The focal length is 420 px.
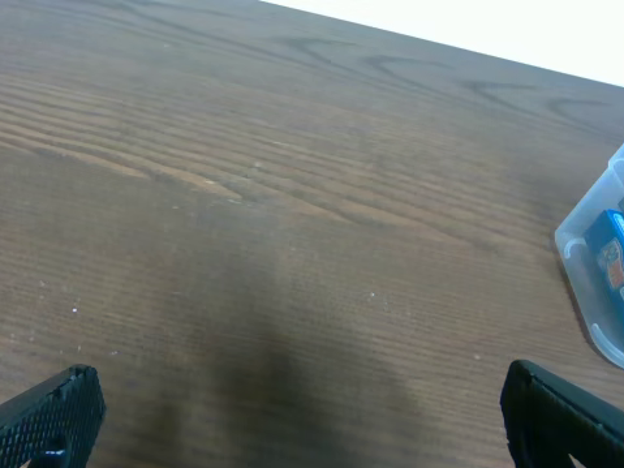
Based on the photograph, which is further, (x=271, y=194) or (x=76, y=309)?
(x=271, y=194)

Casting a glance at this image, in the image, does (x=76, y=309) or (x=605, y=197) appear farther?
(x=605, y=197)

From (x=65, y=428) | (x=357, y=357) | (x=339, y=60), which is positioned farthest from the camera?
(x=339, y=60)

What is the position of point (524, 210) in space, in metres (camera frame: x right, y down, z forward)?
(0.162, -0.018, 0.331)

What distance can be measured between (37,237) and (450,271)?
244 millimetres

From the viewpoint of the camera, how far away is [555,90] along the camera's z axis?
0.49 metres

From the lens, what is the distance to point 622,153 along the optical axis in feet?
0.82

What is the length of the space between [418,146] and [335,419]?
0.24 metres

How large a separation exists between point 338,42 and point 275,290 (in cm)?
33.8

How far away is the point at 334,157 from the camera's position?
326 millimetres

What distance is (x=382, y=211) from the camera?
0.30 m

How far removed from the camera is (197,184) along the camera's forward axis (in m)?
0.28

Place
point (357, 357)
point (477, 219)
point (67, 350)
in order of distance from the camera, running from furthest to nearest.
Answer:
point (477, 219) → point (357, 357) → point (67, 350)

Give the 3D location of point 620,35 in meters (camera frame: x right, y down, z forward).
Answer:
(0.355, -0.228, 0.500)

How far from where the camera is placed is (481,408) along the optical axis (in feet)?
0.70

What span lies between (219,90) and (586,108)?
1.315 ft

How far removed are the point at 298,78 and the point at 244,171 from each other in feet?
0.48

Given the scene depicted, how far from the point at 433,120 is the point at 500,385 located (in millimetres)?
250

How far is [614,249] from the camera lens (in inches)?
10.00

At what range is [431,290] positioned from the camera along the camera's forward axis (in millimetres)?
259

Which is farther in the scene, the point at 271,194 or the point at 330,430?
the point at 271,194

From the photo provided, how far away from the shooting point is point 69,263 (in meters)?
0.22

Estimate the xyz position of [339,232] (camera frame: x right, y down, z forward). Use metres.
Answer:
(0.017, -0.001, 0.274)
